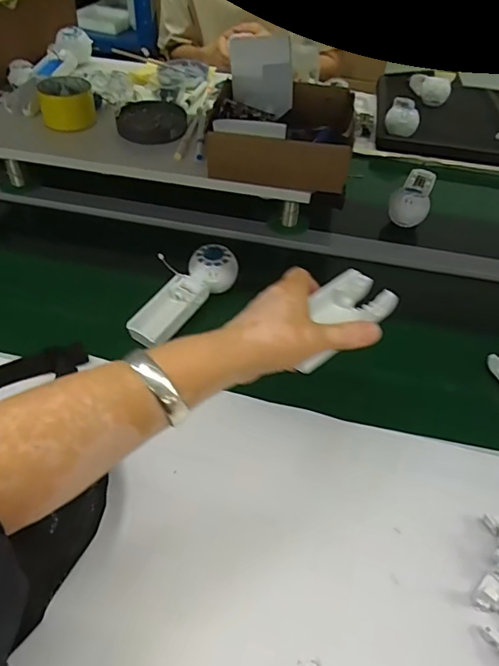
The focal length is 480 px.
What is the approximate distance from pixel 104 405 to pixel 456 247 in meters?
1.096

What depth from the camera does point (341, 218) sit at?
114.2cm

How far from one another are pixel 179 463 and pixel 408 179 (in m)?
0.687

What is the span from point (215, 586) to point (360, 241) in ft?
3.163

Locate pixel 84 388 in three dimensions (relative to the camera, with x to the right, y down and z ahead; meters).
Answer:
(-0.102, 0.034, 0.299)

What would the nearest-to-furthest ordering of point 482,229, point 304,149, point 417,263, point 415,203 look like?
point 304,149 → point 415,203 → point 482,229 → point 417,263

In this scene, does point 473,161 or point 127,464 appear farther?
point 473,161

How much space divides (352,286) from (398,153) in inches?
28.35

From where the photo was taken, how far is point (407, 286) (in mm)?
1341

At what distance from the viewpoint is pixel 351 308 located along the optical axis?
435 mm

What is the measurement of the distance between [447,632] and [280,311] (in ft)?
0.975

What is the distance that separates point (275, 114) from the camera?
0.776 m

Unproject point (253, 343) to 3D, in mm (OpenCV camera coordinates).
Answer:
(3, 7, 333)

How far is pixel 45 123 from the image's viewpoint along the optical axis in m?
0.829

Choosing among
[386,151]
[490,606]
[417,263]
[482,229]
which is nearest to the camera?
[490,606]

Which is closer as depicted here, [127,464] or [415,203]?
[127,464]

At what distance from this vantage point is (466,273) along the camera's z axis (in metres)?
1.358

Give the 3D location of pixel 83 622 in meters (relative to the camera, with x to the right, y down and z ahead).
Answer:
(-0.134, 0.234, 0.391)

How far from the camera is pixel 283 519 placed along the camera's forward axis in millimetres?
471

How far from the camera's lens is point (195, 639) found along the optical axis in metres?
0.413

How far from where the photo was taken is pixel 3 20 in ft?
3.512

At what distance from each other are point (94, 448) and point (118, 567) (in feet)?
0.599

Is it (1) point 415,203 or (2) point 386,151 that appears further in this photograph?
(2) point 386,151
